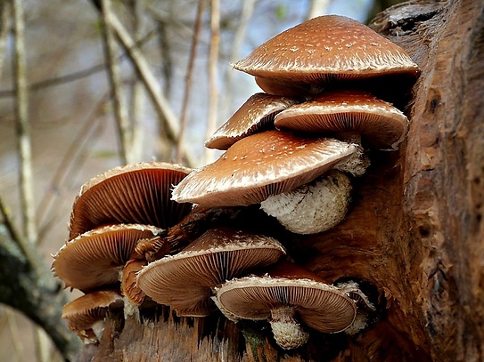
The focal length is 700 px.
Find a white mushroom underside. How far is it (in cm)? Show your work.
Position in the image: (312, 205)
Opposite edges: (267, 213), (350, 191)
Size in the image = √((350 − 267)² + (213 − 191)²) = 86 px
Actual size ≈ 4.7 cm
Depth = focal length × actual size / size in the image = 700 × 4.7 / 86 = 38.3 cm
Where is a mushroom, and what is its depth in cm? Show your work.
Position in the image: (324, 56)
Opposite edges: (234, 65), (404, 51)
Size in the image = √((404 − 234)² + (65 − 51)²) = 171 px
Actual size ≈ 9.3 cm
Depth = focal length × actual size / size in the image = 700 × 9.3 / 171 = 38.1 cm
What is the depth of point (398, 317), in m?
0.377
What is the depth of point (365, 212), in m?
0.387
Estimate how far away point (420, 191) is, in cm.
34.3
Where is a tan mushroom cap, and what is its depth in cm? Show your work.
Position in the image: (260, 168)
Opposite edges: (173, 195), (351, 145)
Size in the image = √((351 − 173)² + (195 − 145)²) = 185 px
Actual size ≈ 9.5 cm
Depth = focal length × actual size / size in the image = 700 × 9.5 / 185 = 35.9 cm
